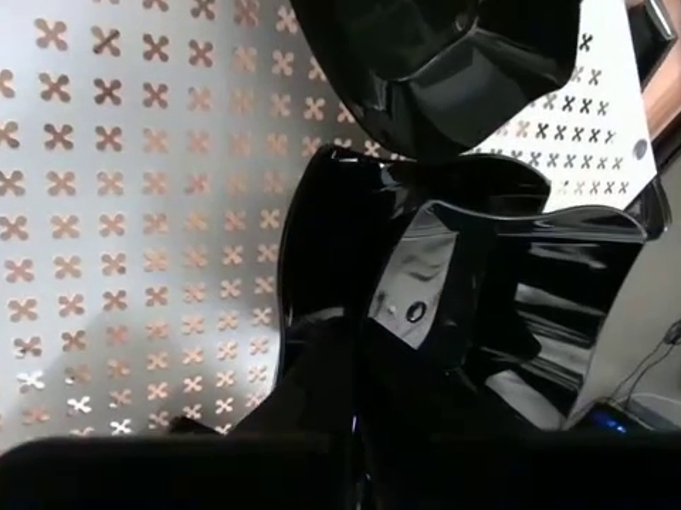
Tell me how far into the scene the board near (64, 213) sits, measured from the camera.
112 millimetres

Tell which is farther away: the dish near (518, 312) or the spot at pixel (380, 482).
the dish near (518, 312)

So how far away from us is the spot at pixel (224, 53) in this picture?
118 millimetres

